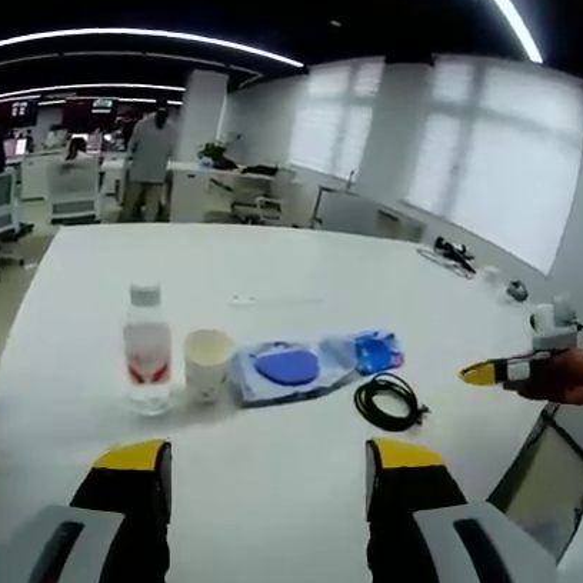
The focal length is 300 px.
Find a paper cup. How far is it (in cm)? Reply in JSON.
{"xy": [209, 349], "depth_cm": 38.4}
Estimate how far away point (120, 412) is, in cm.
35.1
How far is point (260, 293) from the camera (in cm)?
71.5
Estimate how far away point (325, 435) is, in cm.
38.9
